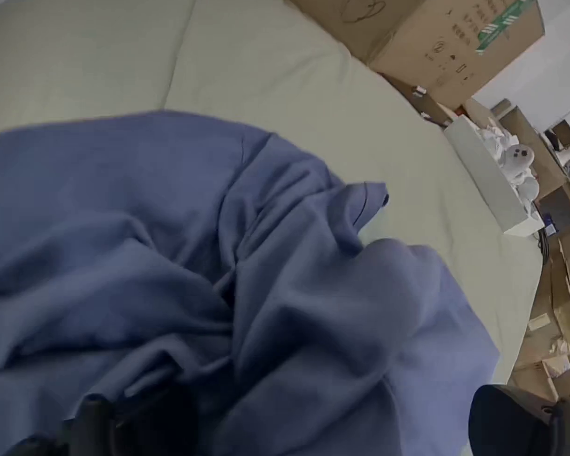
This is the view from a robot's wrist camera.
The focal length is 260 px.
Relative to the camera, the point at (471, 277) sits at a depth of 23.6 cm.
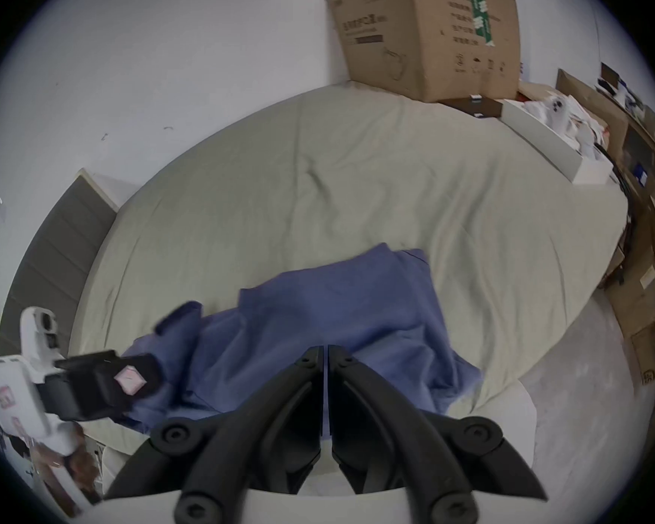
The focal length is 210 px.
Relative to the camera, the point at (373, 299) sits at a depth of 18.8 cm.
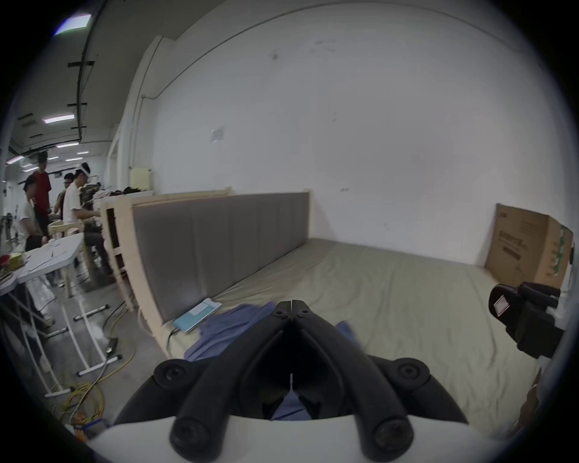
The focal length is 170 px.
Relative to the camera, the point at (191, 101) sits at a depth of 182.0 cm.
